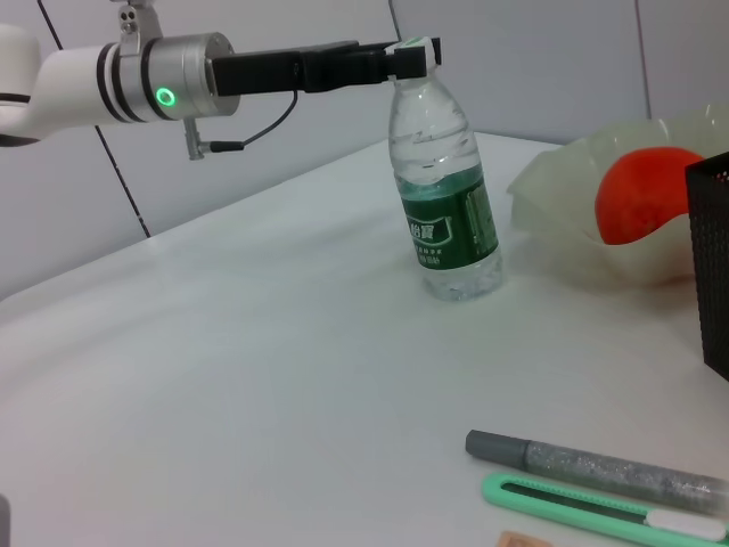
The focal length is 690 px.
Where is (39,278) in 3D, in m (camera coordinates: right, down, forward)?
(-0.394, 0.004, 0.825)

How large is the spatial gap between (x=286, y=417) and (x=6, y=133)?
307 millimetres

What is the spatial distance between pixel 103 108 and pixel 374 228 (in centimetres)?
27.1

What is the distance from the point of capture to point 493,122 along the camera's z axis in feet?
2.73

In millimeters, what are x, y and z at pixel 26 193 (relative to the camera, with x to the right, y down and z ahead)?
(-393, -93, 793)

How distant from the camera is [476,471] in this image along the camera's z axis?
33.8cm

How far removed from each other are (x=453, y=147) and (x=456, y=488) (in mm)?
218

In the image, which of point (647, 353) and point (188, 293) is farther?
point (188, 293)

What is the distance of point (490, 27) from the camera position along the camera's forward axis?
763 mm

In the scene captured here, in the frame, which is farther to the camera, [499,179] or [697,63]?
[499,179]

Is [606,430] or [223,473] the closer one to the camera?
[606,430]

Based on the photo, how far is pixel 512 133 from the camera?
810 mm

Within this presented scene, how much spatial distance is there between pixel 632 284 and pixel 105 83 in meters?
0.38

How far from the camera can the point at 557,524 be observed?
29.6 cm

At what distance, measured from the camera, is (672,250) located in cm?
39.6

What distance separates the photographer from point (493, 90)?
806mm

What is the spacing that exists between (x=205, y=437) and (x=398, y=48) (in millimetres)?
269

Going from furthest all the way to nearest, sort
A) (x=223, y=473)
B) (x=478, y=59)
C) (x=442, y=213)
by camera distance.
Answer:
(x=478, y=59), (x=442, y=213), (x=223, y=473)

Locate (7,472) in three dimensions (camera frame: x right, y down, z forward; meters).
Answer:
(-0.241, 0.131, 0.461)

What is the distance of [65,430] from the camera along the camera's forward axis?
488 millimetres

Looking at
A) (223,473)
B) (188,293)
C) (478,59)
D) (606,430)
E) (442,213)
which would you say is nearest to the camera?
(606,430)

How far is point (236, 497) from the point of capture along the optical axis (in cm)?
37.1

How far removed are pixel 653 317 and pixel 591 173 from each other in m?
0.17
